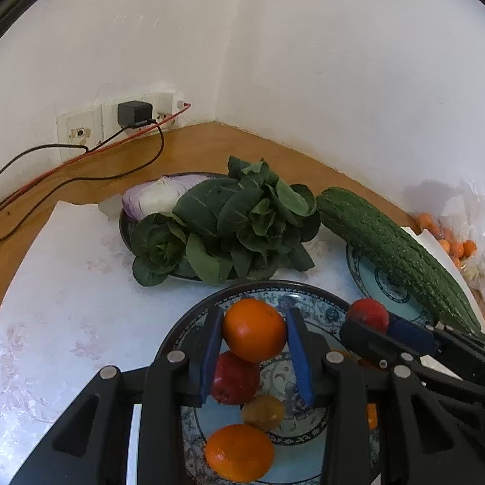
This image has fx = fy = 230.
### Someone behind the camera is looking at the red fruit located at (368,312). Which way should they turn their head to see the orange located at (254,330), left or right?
left

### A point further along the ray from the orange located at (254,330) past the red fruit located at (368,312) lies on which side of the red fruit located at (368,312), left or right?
right

